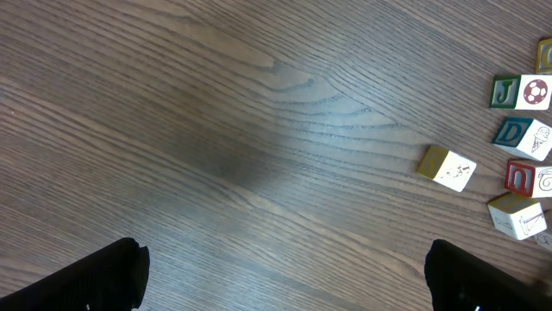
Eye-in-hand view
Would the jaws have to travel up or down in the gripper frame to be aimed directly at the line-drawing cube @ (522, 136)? down
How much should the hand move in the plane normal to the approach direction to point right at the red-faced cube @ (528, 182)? right by 240 millimeters, then down by 67 millimeters
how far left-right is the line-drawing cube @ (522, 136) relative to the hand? right by 223 millimeters
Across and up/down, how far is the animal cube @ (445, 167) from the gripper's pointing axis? right by 152 millimeters, then down by 47 millimeters
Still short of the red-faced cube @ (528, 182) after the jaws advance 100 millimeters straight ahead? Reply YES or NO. YES
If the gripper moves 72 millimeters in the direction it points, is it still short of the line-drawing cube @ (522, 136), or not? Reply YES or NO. YES
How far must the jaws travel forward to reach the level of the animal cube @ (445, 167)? 150 millimeters
